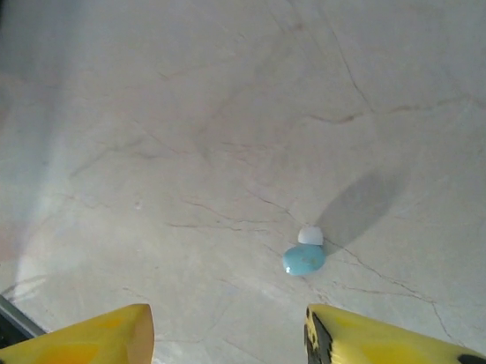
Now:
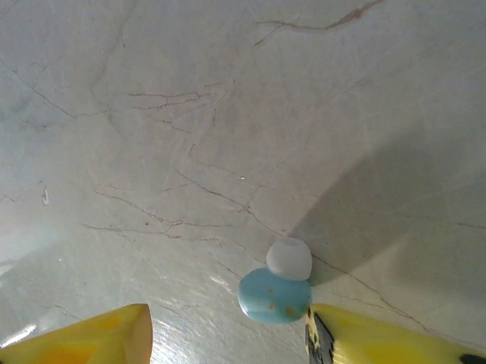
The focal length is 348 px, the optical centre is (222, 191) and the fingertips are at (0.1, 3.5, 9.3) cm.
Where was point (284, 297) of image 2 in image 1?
[310, 254]
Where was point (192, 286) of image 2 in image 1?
[244, 263]
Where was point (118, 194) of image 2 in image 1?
[200, 202]
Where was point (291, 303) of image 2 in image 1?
[314, 256]
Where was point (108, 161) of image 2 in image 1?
[196, 181]
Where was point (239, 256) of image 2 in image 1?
[279, 240]
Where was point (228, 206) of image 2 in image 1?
[275, 209]
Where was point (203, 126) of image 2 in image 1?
[266, 164]
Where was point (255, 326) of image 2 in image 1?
[290, 281]
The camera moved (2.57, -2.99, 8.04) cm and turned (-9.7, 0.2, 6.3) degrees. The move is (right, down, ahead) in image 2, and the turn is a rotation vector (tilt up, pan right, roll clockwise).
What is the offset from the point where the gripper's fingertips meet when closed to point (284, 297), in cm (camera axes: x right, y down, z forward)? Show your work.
Same point in image 1: (310, 254)
Lens distortion: small
With the camera's turn undone = (310, 254) rotated by (9.7, -0.2, -6.3) degrees = (311, 185)
Parallax in y = 185 - 297 = -112 px
Pixels from centre = 185 - 191 = -6 px
Depth = (focal length * move down - pixels from centre * move ahead) / parallax = (348 * (-2.99) - (-6) * 8.04) / (-112) = (-1040.52 - (-48.24)) / (-112) = -992.28 / (-112) = 8.9 cm
Right of the camera = (x - centre x) * depth / focal length = (284 - 222) * 8.9 / 348 = 1.6 cm
Down from the camera = (y - centre y) * depth / focal length = (297 - 191) * 8.9 / 348 = 2.7 cm
From the fingertips = (right, down, depth) - fingertips = (1.6, 2.7, 8.9) - (0.1, 3.5, 9.3) = (1.5, -0.8, -0.4) cm
Between the fingers? yes
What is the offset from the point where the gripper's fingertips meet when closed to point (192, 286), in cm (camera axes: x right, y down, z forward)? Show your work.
Same point in image 1: (244, 263)
Lens distortion: small
With the camera's turn undone = (244, 263) rotated by (9.7, -0.2, -6.3) degrees = (247, 200)
Parallax in y = 200 - 286 = -86 px
Pixels from centre = 200 - 191 = 9 px
Depth = (focal length * move down - pixels from centre * move ahead) / parallax = (348 * (-2.99) - 9 * 8.04) / (-86) = (-1040.52 - 72.36) / (-86) = -1112.88 / (-86) = 12.9 cm
Right of the camera = (x - centre x) * depth / focal length = (192 - 222) * 12.9 / 348 = -1.1 cm
Down from the camera = (y - centre y) * depth / focal length = (286 - 191) * 12.9 / 348 = 3.5 cm
From the fingertips = (right, down, depth) - fingertips = (-1.1, 3.5, 12.9) - (0.1, 3.5, 9.3) = (-1.2, 0.0, 3.6) cm
Between the fingers? no
